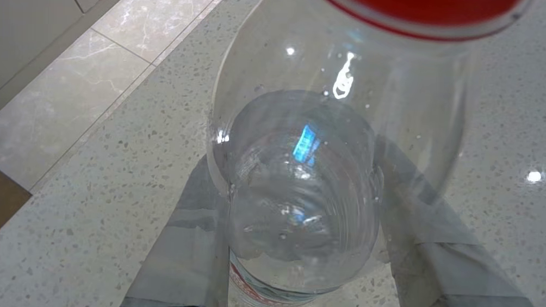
1. Would you say the spot at pixel (141, 17) is behind the spot at pixel (497, 138), depth-wise, from the camera's view?
Yes
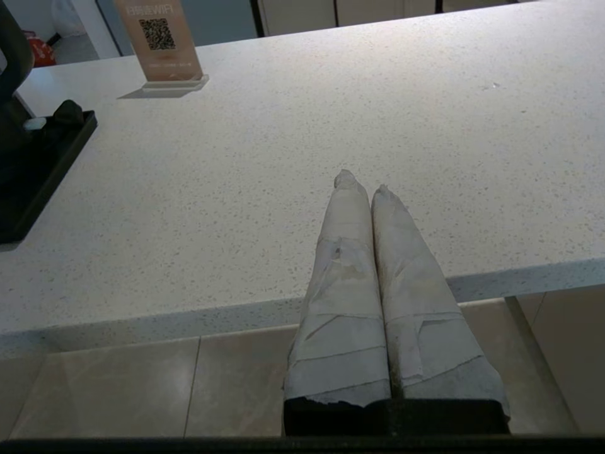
2. Would you say the spot at pixel (247, 396) is behind the tray seen at (24, 195), depth-wise, from the camera's view?
Yes
